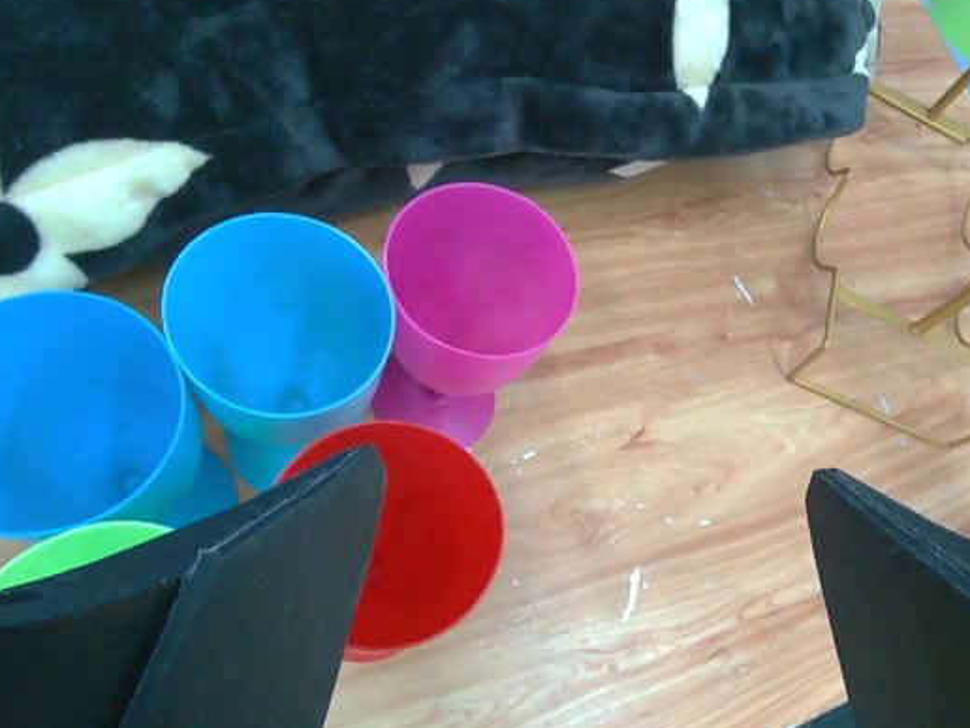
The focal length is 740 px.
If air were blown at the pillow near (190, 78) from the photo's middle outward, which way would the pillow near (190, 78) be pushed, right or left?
left
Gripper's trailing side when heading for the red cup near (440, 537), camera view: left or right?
right
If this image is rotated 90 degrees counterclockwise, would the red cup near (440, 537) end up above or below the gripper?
below
